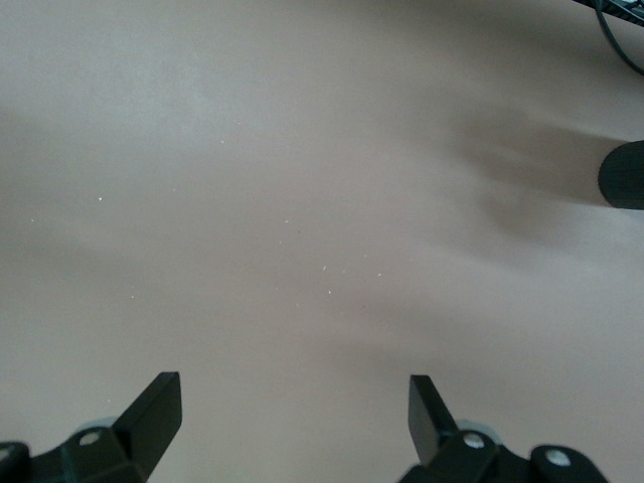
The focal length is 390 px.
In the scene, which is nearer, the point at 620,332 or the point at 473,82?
the point at 473,82

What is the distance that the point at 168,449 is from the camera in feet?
1.995

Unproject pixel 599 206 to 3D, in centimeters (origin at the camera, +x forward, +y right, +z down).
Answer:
(56.7, 40.4, -5.3)

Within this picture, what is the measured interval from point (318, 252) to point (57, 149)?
0.393 m

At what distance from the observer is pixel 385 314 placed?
1.915ft

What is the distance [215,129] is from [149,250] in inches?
7.81

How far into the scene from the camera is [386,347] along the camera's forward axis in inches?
23.27

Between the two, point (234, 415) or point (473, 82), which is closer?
point (473, 82)

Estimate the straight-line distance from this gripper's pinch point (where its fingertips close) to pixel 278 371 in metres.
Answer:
0.455

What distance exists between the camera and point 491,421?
2.009 feet

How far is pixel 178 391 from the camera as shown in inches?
5.98

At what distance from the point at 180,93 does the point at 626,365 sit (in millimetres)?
783

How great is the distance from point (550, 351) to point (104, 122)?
74.0 centimetres

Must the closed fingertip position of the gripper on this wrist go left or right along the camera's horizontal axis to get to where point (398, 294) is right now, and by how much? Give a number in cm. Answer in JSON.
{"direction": "right", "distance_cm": 12.1}

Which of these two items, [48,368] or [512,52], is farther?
[48,368]

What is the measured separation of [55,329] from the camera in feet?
1.891

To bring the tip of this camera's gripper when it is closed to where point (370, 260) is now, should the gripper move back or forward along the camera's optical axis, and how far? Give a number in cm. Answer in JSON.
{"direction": "forward", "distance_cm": 40.7}

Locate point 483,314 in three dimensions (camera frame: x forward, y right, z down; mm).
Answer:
(587, 240, 108)

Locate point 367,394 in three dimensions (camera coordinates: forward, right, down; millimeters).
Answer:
(602, 67, 235)

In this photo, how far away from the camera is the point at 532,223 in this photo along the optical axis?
1.865ft

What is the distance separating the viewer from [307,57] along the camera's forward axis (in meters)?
0.529

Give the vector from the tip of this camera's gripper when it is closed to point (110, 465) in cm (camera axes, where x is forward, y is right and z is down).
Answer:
(-6.8, -4.2, -0.5)

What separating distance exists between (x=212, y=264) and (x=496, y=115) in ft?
1.500

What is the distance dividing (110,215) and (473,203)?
0.523 meters

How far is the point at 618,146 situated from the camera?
1.822ft
